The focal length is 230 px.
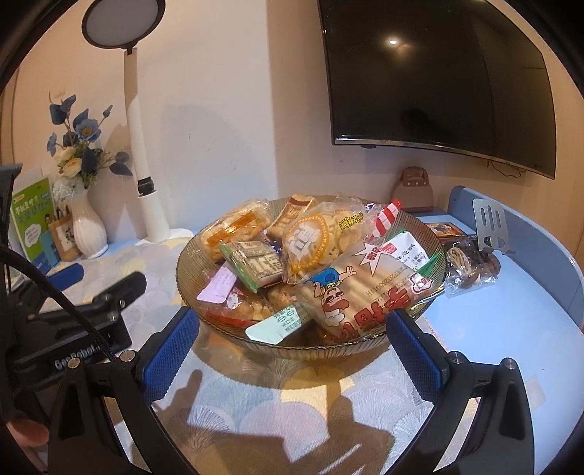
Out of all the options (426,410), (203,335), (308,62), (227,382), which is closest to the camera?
(426,410)

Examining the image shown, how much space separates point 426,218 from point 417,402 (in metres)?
0.412

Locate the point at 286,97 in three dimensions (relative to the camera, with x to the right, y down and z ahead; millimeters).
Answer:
(-5, -279, 358)

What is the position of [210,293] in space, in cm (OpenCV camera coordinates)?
(-6.5, 4.1, 17.5)

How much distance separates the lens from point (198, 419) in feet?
0.407

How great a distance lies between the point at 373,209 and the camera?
21.1cm

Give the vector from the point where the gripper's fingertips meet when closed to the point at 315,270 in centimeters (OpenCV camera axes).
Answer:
(2.0, -1.6, 4.4)

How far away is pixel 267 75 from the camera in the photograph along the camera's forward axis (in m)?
0.334

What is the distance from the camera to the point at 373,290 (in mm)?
129

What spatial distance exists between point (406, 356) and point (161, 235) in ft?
1.489

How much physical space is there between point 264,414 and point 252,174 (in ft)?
1.331

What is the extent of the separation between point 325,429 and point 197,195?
460mm

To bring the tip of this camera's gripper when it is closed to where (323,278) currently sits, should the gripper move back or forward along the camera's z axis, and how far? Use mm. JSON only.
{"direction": "forward", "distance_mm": 24}

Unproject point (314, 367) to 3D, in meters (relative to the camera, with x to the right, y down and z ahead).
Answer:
(0.022, 0.105, 0.170)

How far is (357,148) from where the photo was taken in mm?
412

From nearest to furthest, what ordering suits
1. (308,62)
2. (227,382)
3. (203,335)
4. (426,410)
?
(426,410)
(227,382)
(203,335)
(308,62)

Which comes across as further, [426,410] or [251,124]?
[251,124]

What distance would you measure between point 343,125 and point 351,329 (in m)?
0.294

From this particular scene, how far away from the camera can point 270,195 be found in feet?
1.496

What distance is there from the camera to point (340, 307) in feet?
0.432

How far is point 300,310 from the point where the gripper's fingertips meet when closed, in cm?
4.8

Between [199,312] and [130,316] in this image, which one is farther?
[130,316]

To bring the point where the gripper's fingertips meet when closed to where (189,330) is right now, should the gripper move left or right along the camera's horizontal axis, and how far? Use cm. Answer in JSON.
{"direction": "left", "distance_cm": 4.8}

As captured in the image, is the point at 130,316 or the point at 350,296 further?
the point at 130,316

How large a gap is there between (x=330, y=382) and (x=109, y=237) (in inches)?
24.58

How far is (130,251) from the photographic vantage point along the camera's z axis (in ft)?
1.118

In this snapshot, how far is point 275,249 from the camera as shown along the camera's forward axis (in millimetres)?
229
